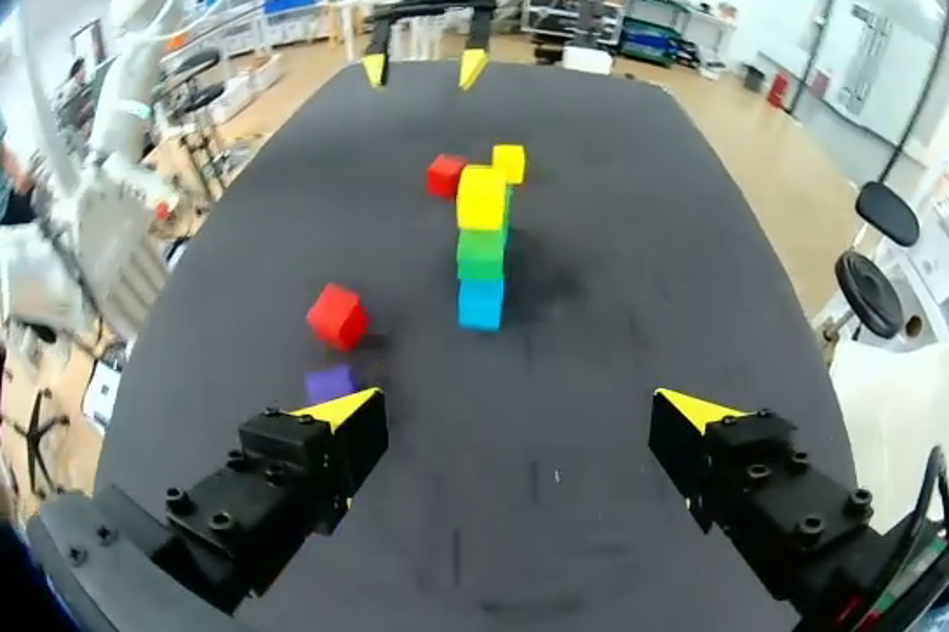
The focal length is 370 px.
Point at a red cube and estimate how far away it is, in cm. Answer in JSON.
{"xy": [336, 317], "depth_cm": 22.2}
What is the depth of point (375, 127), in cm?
44.4
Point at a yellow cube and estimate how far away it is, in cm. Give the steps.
Pixel: (483, 190)
Endpoints: (457, 198), (505, 198)
Size in pixels = 505 - 457 = 48 px
True size ≈ 3.1 cm
Depth = focal length · true size / size in pixels = 370 · 3.1 / 48 = 23.9 cm
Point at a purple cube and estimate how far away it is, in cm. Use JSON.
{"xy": [329, 383], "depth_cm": 19.1}
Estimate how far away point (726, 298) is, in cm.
31.3
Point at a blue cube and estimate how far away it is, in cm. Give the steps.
Pixel: (479, 296)
Endpoints: (458, 305), (502, 305)
Size in pixels = 502 - 458 = 44 px
True size ≈ 3.1 cm
Depth = focal length · true size / size in pixels = 370 · 3.1 / 44 = 26.1 cm
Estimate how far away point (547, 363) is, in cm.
25.5
